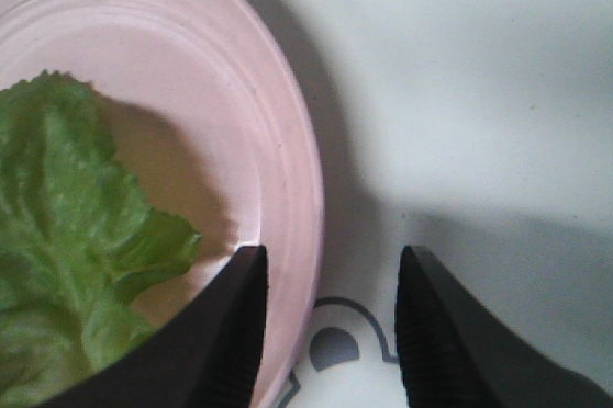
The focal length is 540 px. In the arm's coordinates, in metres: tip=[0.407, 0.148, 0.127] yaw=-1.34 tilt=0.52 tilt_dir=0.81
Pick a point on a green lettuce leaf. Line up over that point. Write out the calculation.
Green lettuce leaf: pixel (77, 244)
Spot straight below the gripper: (386, 254)
Offset right in the image ≈ -0.096 m
Offset up in the image ≈ 0.001 m
Image right, in the arm's axes = (cos(yaw), sin(yaw)) = (cos(-1.34), sin(-1.34)) = (0.229, -0.973)
Image up, in the arm's axes = (-sin(yaw), cos(yaw)) = (0.973, 0.229)
Move = offset right × image right + offset up × image up = -0.096 × (0.229, -0.973) + 0.001 × (0.973, 0.229) = (-0.021, 0.094) m
Goal = tip + move = (0.407, 0.148) + (-0.021, 0.094) = (0.386, 0.242) m
Length of the move = √((-0.021)² + 0.094²) = 0.096 m
Lined up before the move (within 0.02 m)? 0.096 ≥ 0.02, so no
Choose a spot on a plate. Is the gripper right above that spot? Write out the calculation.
Plate: pixel (101, 2)
Spot straight below the gripper: (386, 254)
Offset right in the image ≈ -0.114 m
Offset up in the image ≈ 0.091 m
Image right, in the arm's axes = (cos(yaw), sin(yaw)) = (cos(-1.34), sin(-1.34)) = (0.229, -0.973)
Image up, in the arm's axes = (-sin(yaw), cos(yaw)) = (0.973, 0.229)
Move = offset right × image right + offset up × image up = -0.114 × (0.229, -0.973) + 0.091 × (0.973, 0.229) = (0.062, 0.132) m
Goal = tip + move = (0.407, 0.148) + (0.062, 0.132) = (0.469, 0.280) m
Length of the move = √(0.062² + 0.132²) = 0.146 m
Lined up (within 0.02 m)? 0.146 ≥ 0.02, so no
